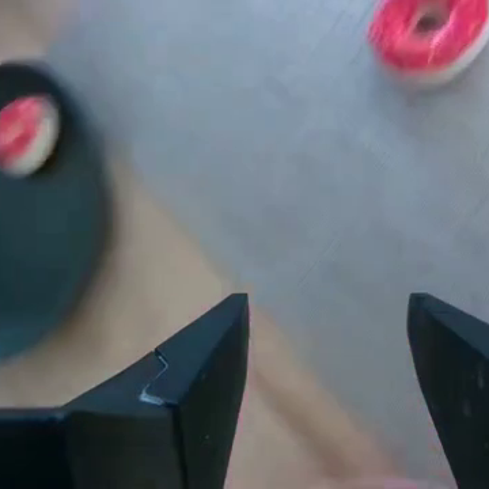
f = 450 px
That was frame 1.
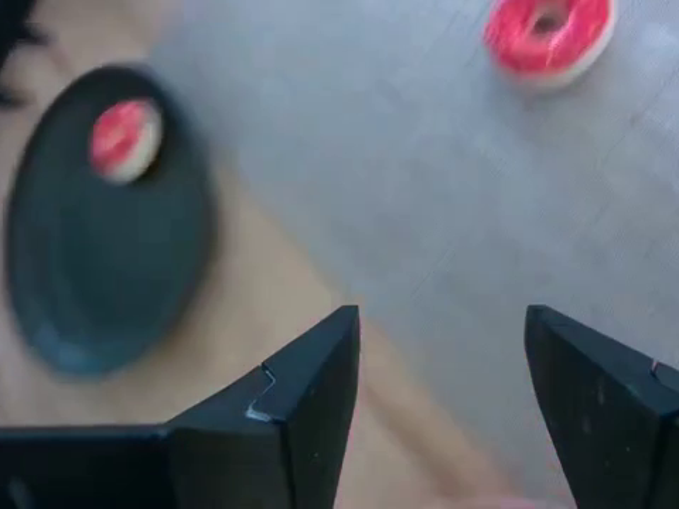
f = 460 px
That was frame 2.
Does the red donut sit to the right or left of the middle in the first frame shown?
Right
